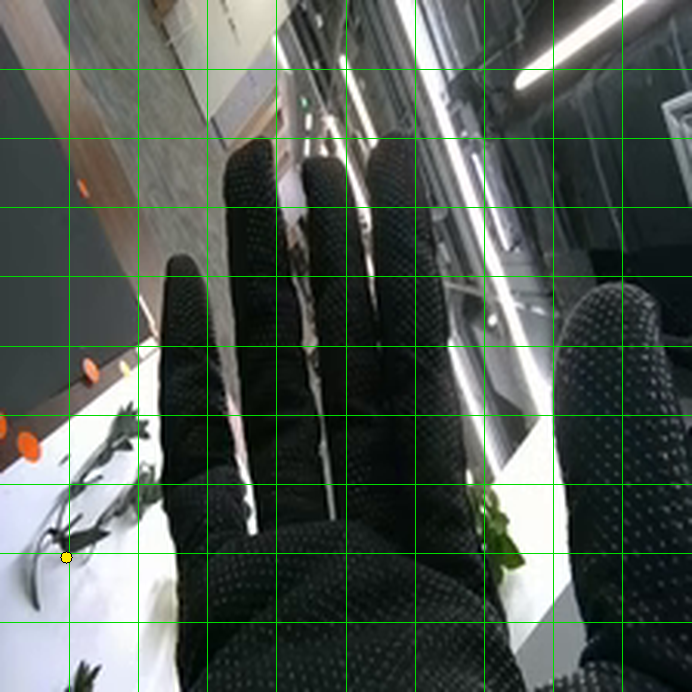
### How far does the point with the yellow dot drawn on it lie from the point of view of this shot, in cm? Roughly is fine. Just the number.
19

